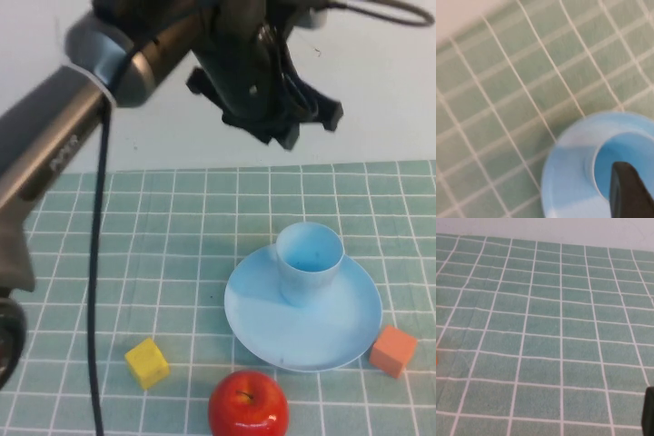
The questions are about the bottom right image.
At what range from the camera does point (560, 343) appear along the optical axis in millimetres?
363

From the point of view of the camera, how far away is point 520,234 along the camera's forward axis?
56.1 cm

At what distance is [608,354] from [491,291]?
203 mm

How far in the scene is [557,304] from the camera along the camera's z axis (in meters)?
0.421

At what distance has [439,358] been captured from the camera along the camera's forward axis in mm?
327

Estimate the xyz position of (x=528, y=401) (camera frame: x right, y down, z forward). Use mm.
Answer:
(-17, 81, 298)

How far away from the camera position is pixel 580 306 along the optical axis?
1.389ft

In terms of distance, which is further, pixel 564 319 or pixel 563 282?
pixel 563 282

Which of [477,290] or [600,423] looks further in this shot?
[477,290]

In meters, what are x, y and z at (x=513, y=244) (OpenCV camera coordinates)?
(-0.061, -0.163, 0.548)

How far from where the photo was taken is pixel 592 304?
430mm

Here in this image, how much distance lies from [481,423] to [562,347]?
13.7 cm

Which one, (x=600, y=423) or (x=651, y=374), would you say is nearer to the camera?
(x=600, y=423)

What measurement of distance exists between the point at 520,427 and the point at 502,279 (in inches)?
10.19

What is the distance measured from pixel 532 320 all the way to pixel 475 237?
26.6cm

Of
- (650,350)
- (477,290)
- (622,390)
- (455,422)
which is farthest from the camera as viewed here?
(477,290)

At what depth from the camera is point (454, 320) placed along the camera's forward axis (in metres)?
0.375

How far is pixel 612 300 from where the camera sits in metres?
0.443

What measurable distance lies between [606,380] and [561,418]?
0.249 ft

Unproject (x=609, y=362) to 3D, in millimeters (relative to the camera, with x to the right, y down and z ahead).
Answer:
(82, 46, 347)

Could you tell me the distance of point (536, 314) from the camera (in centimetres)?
39.8

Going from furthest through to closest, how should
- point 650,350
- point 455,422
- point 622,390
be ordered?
point 650,350, point 622,390, point 455,422

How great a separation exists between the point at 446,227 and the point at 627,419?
1.565 ft
